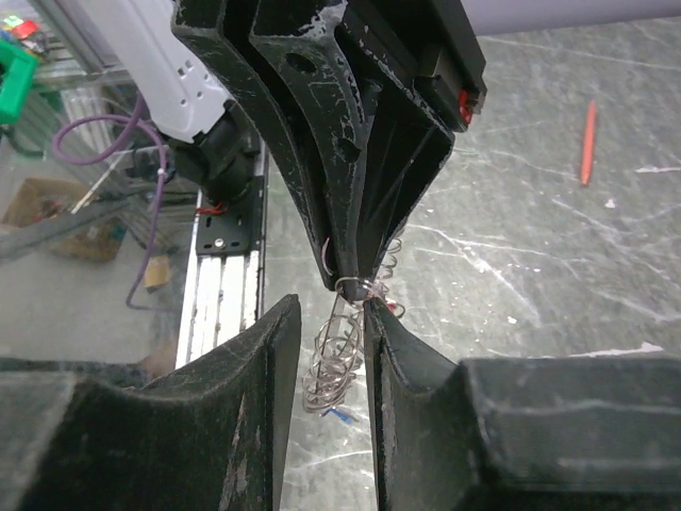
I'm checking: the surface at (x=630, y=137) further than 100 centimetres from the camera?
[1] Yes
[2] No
2
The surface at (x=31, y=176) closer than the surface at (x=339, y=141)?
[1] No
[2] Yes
1
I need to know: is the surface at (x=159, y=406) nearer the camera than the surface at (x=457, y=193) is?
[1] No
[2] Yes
2
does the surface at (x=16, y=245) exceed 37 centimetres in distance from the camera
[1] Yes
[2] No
1
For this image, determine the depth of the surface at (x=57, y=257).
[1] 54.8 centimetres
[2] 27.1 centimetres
1
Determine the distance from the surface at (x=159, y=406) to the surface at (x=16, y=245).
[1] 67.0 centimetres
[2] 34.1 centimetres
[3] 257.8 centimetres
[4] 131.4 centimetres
1
